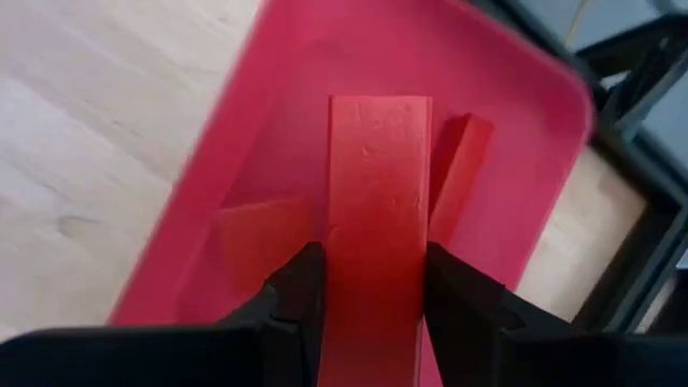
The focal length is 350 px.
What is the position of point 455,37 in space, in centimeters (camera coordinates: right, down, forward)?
(6.0, -8.6, 18.8)

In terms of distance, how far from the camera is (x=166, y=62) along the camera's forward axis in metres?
0.166

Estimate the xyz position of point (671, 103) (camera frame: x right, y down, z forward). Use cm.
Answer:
(18.6, -5.2, 19.7)

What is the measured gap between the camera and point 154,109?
16.6cm

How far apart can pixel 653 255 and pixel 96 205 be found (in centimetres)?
31.4

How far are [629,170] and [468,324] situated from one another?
0.696ft

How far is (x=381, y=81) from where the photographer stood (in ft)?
0.611

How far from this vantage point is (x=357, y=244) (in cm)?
9.0

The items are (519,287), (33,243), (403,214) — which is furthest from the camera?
(519,287)

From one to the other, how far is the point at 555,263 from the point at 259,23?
0.222 meters

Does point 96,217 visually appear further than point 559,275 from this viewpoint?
No

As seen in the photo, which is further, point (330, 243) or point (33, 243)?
point (33, 243)

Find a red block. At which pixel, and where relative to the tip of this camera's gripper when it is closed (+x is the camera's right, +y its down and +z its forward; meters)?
(378, 183), offset (-0.002, -0.022, -0.020)

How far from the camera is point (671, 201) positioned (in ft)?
0.697

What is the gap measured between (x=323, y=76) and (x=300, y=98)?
16mm

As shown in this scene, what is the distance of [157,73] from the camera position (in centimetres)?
16.5

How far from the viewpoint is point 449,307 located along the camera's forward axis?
0.252 feet

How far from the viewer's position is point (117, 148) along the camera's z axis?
0.164m
